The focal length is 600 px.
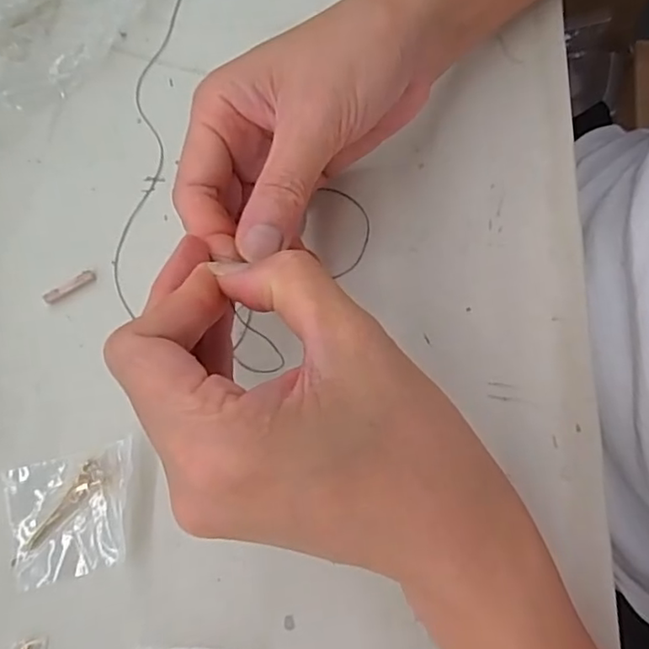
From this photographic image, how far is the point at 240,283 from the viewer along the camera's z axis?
190 millimetres

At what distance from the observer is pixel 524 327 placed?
0.273 meters

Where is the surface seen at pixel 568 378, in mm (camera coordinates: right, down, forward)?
(110, 24, 265)

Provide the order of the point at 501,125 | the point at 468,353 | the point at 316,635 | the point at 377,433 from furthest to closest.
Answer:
the point at 501,125
the point at 468,353
the point at 316,635
the point at 377,433

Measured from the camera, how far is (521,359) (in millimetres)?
269

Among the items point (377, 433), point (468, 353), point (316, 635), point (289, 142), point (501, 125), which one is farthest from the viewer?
point (501, 125)

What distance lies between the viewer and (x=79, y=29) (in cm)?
32.0

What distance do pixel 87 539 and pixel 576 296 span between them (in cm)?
24.1

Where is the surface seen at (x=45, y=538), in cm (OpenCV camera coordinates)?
(-11.7, 8.9, 25.7)

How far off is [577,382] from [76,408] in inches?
8.85

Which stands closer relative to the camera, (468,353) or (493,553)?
(493,553)

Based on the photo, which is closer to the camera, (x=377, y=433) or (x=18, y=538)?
(x=377, y=433)

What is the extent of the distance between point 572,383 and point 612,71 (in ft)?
2.774

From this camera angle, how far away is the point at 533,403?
0.263m

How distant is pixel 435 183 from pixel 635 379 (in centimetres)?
15.6

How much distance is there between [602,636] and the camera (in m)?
0.235

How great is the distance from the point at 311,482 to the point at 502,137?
220 mm

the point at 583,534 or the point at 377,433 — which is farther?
the point at 583,534

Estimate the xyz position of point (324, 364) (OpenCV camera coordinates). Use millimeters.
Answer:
(0, 11, 171)

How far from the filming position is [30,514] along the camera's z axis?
258mm

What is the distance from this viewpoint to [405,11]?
0.754ft

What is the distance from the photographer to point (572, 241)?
282 mm

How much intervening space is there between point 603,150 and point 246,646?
39.6 centimetres
